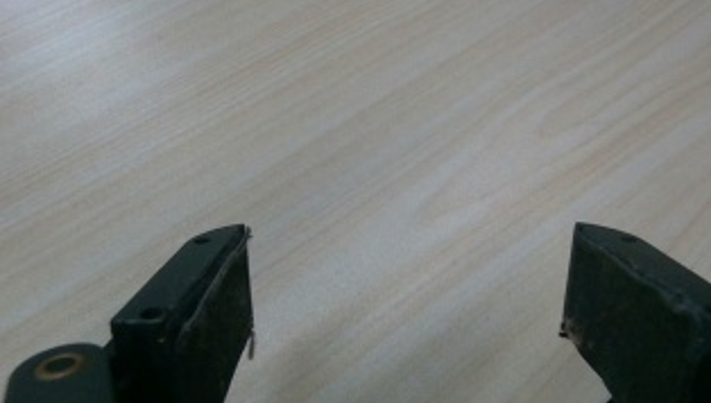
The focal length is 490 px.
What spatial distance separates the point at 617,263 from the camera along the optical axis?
0.262 feet

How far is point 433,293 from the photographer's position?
132 mm

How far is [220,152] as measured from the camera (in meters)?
0.159

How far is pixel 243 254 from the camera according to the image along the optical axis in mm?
94

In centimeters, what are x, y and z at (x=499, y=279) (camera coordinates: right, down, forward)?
(4.0, 2.2, 13.3)

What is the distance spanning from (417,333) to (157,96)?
4.69 inches

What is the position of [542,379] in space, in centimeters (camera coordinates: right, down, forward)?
(4.7, 4.5, 12.0)

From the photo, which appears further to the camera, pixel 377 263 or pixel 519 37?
pixel 519 37

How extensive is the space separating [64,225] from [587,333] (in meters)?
0.143

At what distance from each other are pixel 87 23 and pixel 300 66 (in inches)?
3.41

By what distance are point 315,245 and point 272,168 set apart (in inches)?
1.20

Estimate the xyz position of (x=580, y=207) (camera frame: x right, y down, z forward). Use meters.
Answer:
(0.067, 0.002, 0.143)

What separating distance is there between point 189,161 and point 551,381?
0.402 ft

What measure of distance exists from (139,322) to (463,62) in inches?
5.67

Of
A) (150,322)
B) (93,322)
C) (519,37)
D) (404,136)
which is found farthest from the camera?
(519,37)

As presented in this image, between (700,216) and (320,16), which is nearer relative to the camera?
(700,216)

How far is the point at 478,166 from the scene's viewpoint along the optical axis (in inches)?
6.00

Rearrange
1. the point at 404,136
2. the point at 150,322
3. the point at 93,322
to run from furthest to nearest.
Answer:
the point at 404,136
the point at 93,322
the point at 150,322

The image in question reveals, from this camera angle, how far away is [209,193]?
151 mm

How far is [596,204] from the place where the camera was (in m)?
0.143

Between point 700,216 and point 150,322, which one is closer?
point 150,322

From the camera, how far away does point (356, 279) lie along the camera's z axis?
0.443ft

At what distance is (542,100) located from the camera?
6.47 inches
